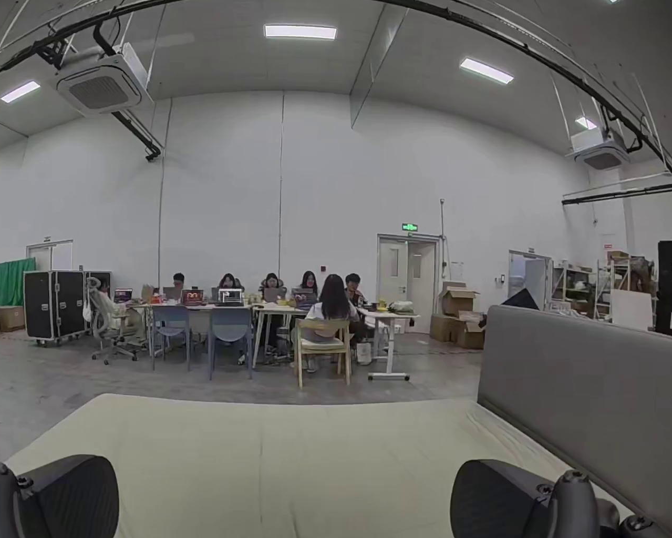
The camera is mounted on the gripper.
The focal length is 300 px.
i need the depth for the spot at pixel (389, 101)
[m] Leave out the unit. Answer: 6.83
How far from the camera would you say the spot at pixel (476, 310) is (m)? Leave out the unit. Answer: 7.09
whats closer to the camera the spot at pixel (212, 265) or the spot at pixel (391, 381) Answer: spot at pixel (391, 381)
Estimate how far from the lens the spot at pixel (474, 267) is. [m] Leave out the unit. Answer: 7.10
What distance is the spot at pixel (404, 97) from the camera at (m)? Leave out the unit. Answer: 6.65
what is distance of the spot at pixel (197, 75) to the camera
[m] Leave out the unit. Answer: 5.29
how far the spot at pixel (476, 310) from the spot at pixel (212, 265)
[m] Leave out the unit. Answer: 6.36
